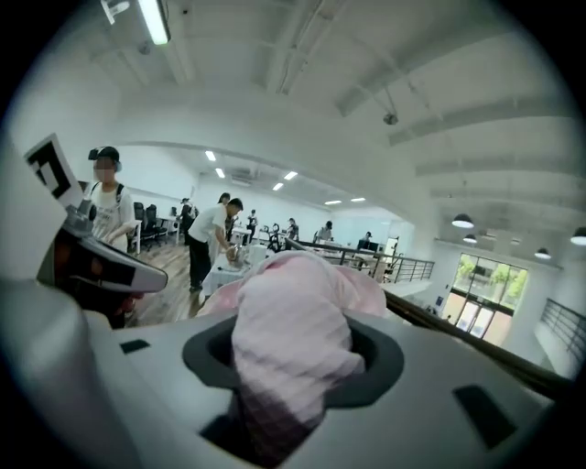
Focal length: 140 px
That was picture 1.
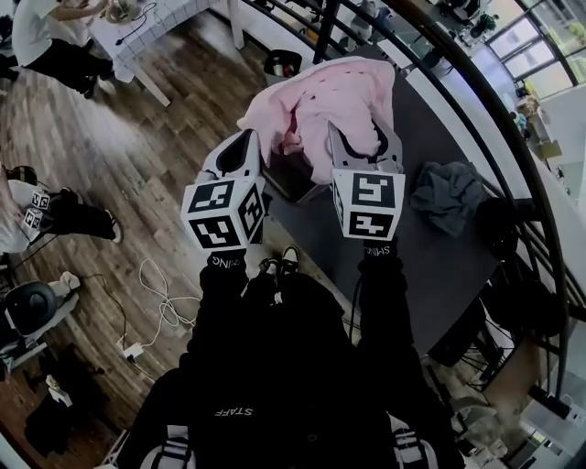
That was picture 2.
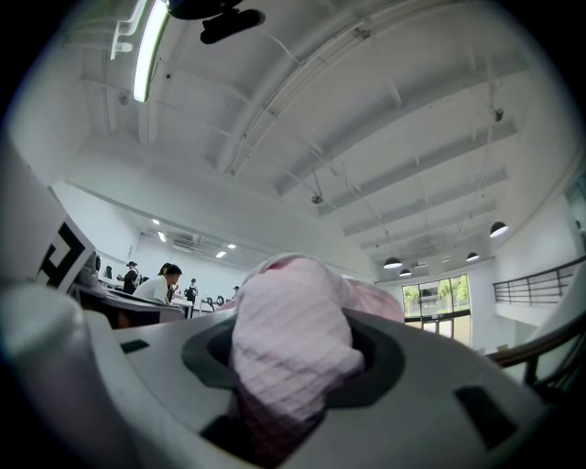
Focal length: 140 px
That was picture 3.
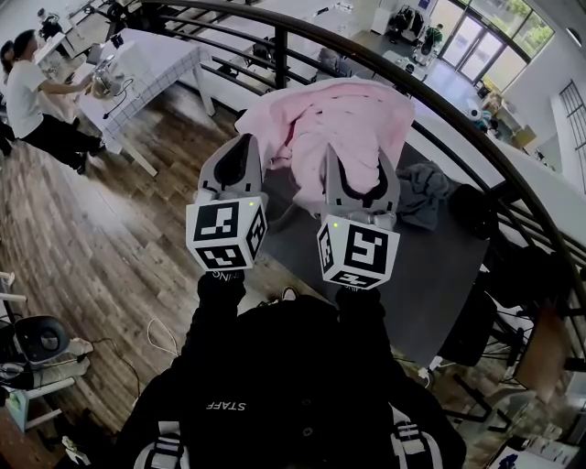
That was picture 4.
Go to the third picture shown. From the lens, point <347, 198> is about 3.33 meters away.
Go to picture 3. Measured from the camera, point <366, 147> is 2.08 meters away.
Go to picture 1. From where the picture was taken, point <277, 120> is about 1.81 meters away.
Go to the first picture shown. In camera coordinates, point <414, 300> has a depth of 4.63 meters.
